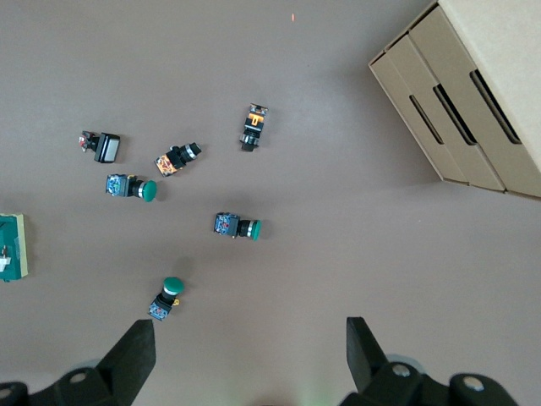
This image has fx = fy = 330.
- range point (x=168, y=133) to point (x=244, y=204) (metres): 0.18
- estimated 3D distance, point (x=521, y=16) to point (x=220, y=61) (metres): 0.41
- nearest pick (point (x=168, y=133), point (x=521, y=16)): point (x=521, y=16)
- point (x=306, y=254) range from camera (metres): 0.61
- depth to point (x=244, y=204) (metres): 0.59
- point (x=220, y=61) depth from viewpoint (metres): 0.55
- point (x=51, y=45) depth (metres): 0.55
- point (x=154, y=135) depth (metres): 0.57
